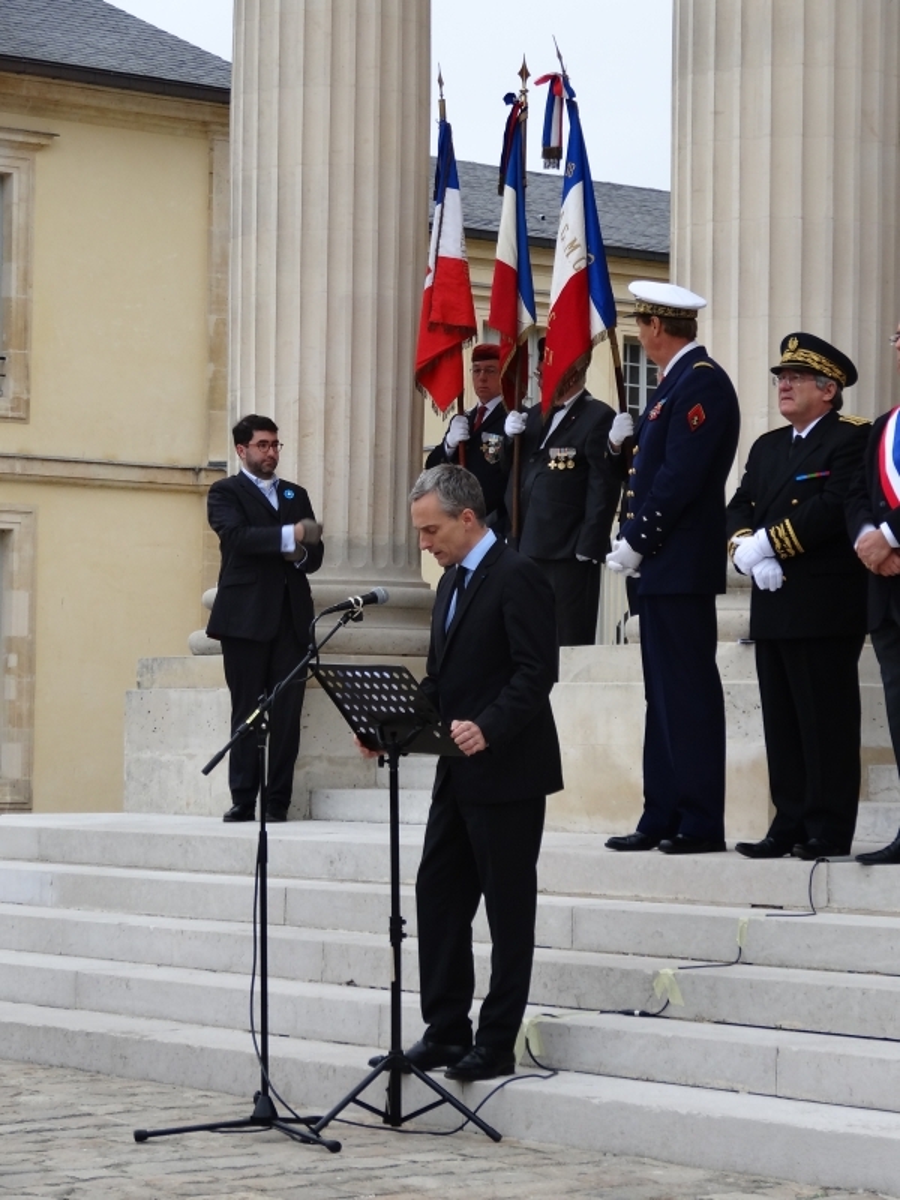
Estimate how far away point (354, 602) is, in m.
6.99
